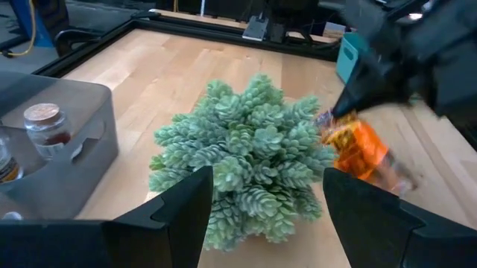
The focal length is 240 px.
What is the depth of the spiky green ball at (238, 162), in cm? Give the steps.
Actual size: about 13.1 cm
Opposite edges: (150, 176), (329, 148)
Size in the image = sqrt((329 - 150)^2 + (176 - 148)^2) = 181 px
Depth = focal length * actual size / size in the image = 240 * 13.1 / 181 = 17.4 cm
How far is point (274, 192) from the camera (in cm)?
16.6
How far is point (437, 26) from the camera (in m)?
0.203
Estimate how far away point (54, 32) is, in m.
2.260
